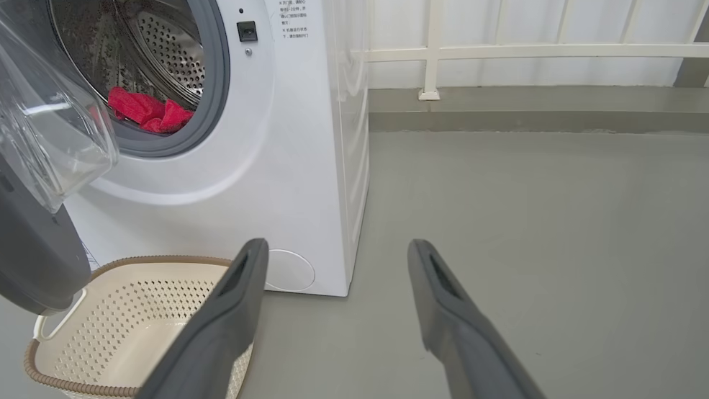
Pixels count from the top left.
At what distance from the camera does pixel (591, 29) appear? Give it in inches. Looks like 48.0 inches.
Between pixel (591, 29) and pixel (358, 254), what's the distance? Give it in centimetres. roughly 110.5 centimetres
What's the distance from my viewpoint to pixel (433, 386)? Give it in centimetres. 53.3 centimetres or so.
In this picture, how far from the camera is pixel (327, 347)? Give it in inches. 23.4 inches.
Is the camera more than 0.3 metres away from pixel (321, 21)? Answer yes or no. yes
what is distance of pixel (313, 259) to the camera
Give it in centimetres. It's 60.3 centimetres away.
